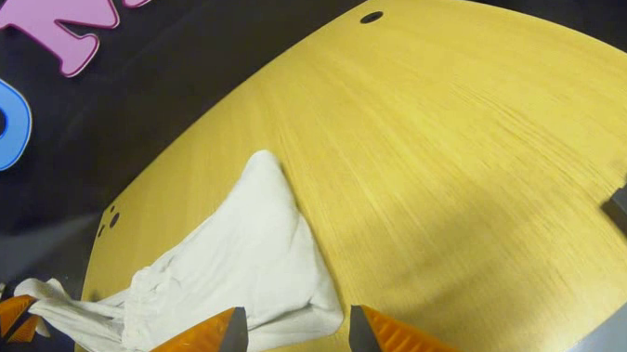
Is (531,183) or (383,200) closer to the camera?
(531,183)

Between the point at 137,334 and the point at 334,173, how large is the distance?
34.5 cm

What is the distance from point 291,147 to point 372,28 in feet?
1.015

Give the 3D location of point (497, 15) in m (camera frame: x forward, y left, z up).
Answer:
(0.306, -0.269, 0.262)

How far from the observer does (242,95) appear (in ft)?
2.002

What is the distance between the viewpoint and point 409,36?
39.1cm

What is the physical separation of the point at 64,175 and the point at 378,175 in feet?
2.502

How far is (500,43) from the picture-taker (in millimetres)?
274

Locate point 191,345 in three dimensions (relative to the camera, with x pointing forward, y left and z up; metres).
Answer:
(0.094, 0.048, -0.077)

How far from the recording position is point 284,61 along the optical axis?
59.6 centimetres

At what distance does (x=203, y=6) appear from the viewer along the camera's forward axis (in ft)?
1.640

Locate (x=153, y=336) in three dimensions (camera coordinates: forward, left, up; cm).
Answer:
(27.1, 18.9, -22.0)

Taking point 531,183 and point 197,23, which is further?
point 197,23

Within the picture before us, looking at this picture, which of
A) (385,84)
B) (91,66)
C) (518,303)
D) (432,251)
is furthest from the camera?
(91,66)

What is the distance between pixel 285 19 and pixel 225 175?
0.424 metres

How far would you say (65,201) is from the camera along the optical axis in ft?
1.993

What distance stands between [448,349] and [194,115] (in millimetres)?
729

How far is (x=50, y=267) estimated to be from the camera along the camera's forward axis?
635 millimetres

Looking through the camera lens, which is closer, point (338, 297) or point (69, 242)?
point (338, 297)

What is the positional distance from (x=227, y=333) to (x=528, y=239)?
0.622ft

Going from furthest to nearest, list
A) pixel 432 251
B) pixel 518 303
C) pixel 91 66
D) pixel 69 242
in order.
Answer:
1. pixel 69 242
2. pixel 91 66
3. pixel 432 251
4. pixel 518 303

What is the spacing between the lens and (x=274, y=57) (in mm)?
641

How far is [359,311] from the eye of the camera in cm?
13.8
